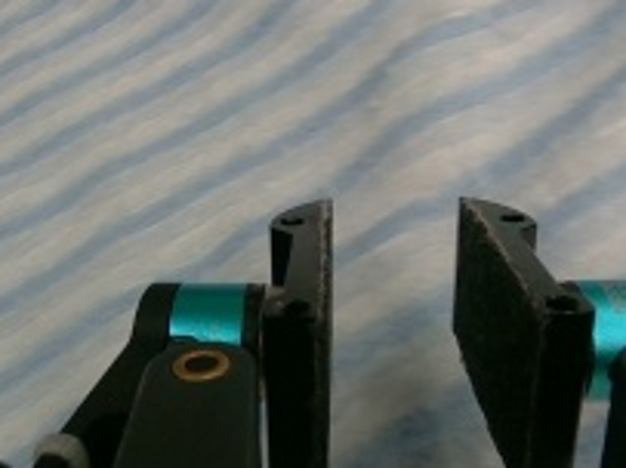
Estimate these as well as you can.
Distance from camera: which is greater, the surface at (x=158, y=358) or the towel at (x=291, y=66)?

The towel at (x=291, y=66) is deeper.

Distance from camera: which is greater, the surface at (x=112, y=186) or the surface at (x=568, y=392)?

The surface at (x=112, y=186) is deeper.

Distance from camera: which is greater, the surface at (x=393, y=272) or the surface at (x=192, y=164)?

The surface at (x=192, y=164) is deeper.

Distance from camera: which is greater, the surface at (x=550, y=457) or the surface at (x=180, y=93)?

The surface at (x=180, y=93) is deeper.

Measure the straight-line distance from the towel at (x=291, y=66) to the surface at (x=158, y=358).

~11.9 cm

